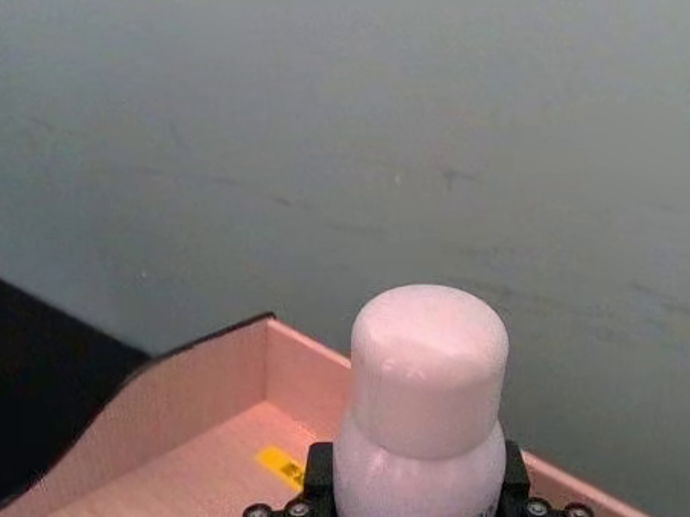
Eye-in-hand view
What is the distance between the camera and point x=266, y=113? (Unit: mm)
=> It's roughly 391 millimetres from the lens.
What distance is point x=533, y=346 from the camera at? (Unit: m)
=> Point x=533, y=346 sits about 0.328 metres away.
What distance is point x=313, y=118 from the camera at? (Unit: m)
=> 0.370 metres from the camera.
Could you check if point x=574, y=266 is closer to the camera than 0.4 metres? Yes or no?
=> yes
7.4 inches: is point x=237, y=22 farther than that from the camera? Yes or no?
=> yes
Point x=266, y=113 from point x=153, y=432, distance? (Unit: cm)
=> Just about 20.5 centimetres.
